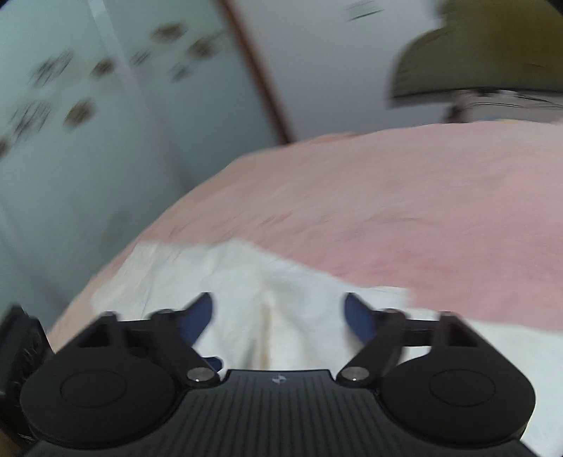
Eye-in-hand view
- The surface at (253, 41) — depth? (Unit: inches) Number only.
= 54
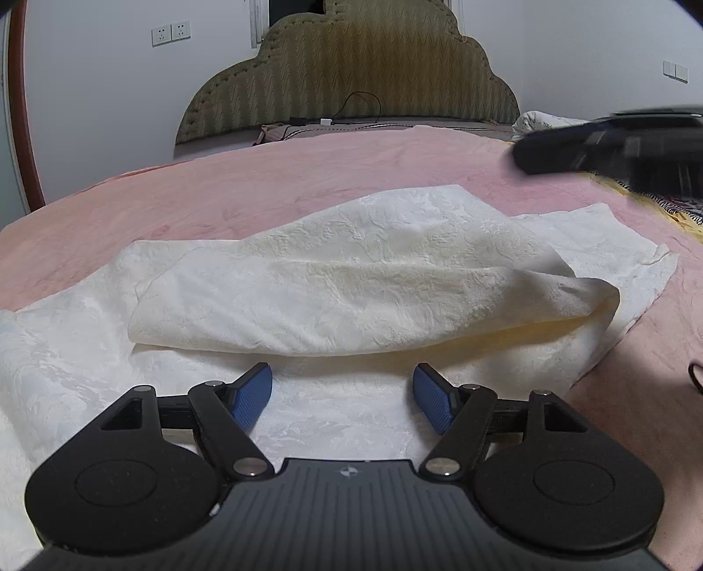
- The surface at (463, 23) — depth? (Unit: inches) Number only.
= 52
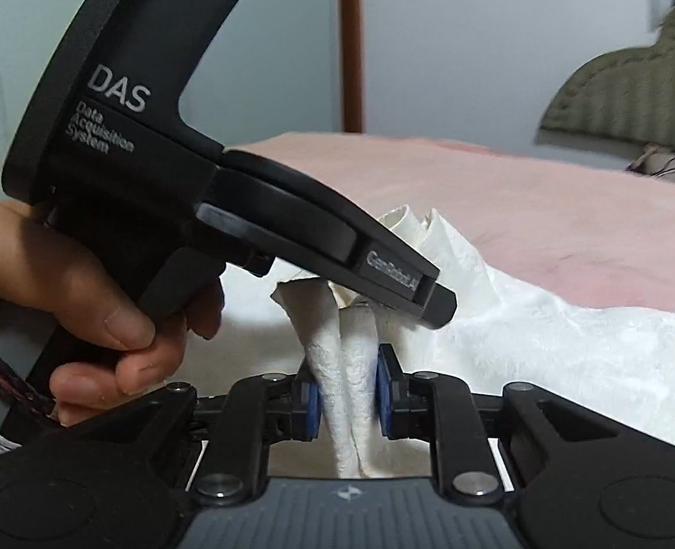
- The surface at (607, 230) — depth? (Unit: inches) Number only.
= 15
